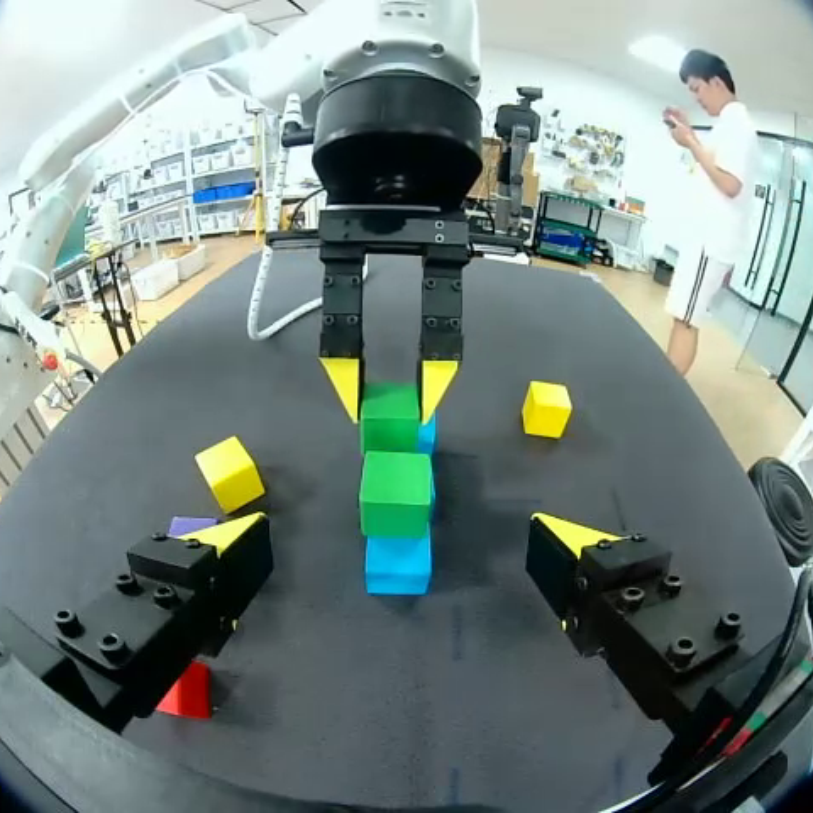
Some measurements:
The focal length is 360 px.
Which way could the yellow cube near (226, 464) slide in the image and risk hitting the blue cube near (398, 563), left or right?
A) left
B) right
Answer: B
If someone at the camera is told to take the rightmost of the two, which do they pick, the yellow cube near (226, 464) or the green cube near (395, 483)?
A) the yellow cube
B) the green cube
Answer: B
